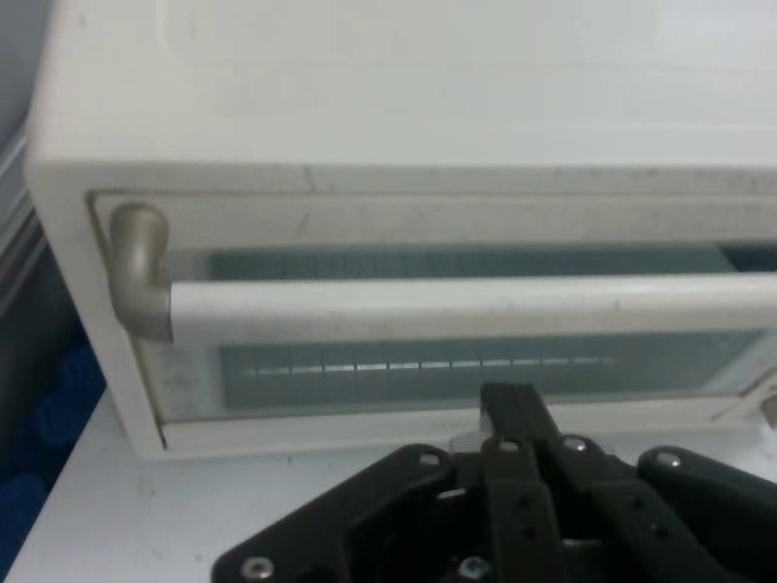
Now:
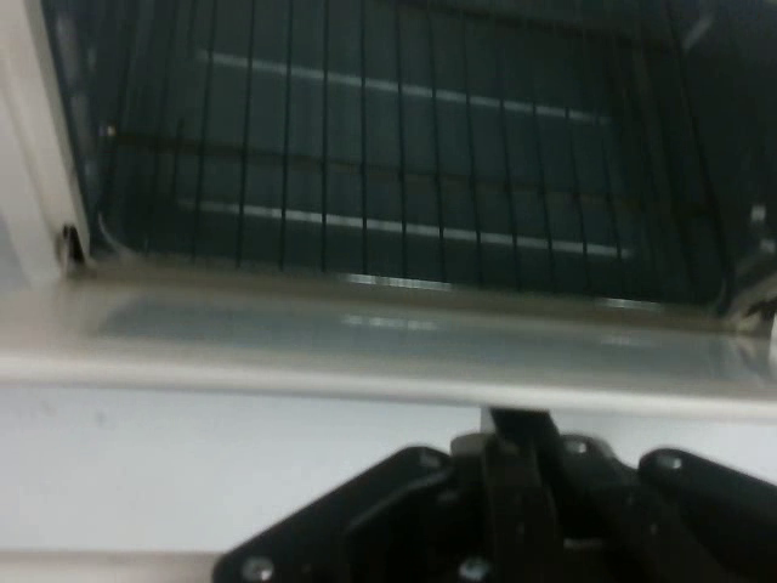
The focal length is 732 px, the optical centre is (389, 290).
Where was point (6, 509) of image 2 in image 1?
out of view
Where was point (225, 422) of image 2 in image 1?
hidden
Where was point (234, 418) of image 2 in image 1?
hidden
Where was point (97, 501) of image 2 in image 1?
out of view
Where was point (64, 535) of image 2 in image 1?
out of view
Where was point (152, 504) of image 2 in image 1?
out of view
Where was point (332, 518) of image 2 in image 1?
on the gripper
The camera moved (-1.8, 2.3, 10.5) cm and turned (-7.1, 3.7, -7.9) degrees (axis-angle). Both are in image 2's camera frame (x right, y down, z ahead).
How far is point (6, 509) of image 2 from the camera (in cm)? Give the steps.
In image 1: out of view, so can't triangulate
Depth ≈ 35.5 cm
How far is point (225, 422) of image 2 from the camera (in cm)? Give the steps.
In image 1: hidden, so can't triangulate
Depth ≈ 39.9 cm
